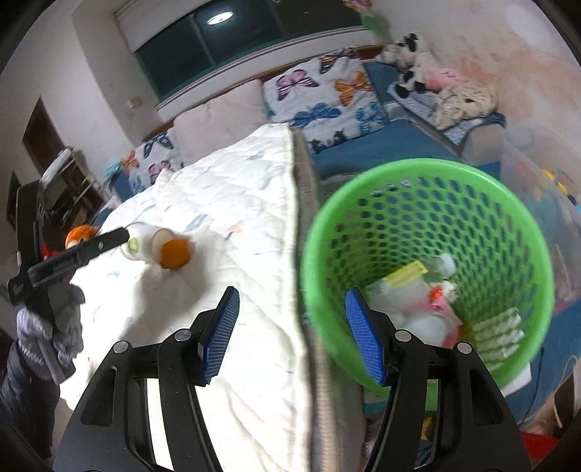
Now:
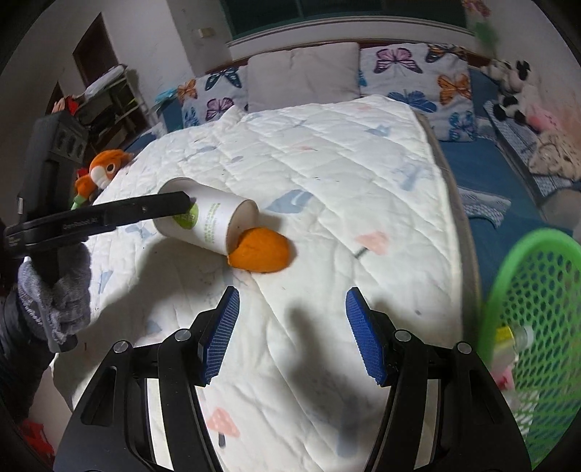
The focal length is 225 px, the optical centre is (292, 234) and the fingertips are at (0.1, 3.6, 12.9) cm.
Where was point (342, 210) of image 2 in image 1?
[222, 217]
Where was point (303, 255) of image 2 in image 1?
[199, 248]
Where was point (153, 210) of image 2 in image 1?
[106, 245]
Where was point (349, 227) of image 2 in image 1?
[225, 224]
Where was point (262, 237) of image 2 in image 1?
[173, 243]
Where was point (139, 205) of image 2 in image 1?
[97, 243]
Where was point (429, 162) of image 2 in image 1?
[287, 163]
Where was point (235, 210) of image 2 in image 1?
[155, 233]
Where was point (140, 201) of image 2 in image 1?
[96, 240]
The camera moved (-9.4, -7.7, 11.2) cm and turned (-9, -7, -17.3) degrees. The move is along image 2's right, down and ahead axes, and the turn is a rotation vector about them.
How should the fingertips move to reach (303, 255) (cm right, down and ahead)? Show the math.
Same point in image 1: (199, 248)
Lens distortion: too large to triangulate
Depth ≈ 18.8 cm
Right of the camera = (x − centre x) × depth / focal length = (303 − 292) × 18.8 / 225 = 0.9 cm
Down from the camera = (y − centre y) × depth / focal length = (255 − 234) × 18.8 / 225 = 1.8 cm
Offset = (right, down, depth) − fingertips = (0.9, 1.8, 18.8) − (0.1, 3.6, 12.9) = (0.8, -1.8, 5.9) cm
If I closed now, would that point be between the fingertips? no
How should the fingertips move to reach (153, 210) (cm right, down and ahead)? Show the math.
Same point in image 1: (106, 245)
Lens distortion: too large to triangulate
Depth ≈ 14.6 cm
Right of the camera ≈ -10.6 cm
Down from the camera ≈ -1.9 cm
Offset = (right, down, depth) − fingertips = (-10.6, -1.9, 14.6) − (0.1, 3.6, 12.9) = (-10.7, -5.5, 1.7) cm
If I closed now, would that point be between the fingertips? no
